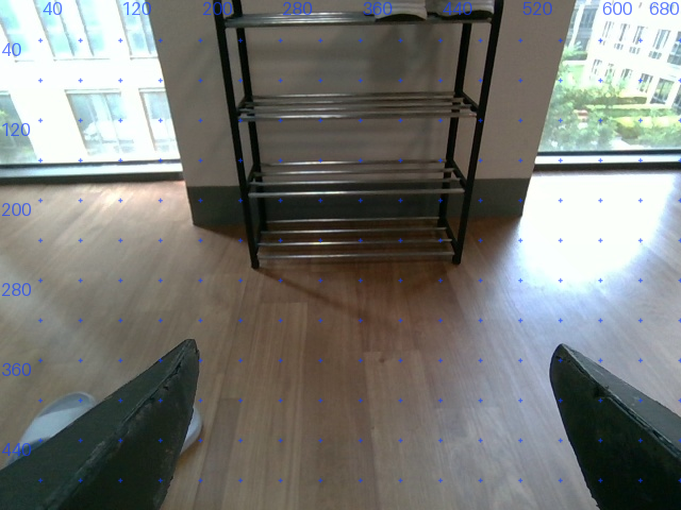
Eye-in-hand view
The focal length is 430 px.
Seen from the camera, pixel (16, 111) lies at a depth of 1378 mm.
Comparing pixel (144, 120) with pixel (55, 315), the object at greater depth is pixel (144, 120).
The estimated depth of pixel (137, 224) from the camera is 1195 mm.
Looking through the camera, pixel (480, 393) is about 704 mm away.
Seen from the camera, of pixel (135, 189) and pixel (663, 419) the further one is pixel (135, 189).
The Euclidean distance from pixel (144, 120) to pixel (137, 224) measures 418 mm.
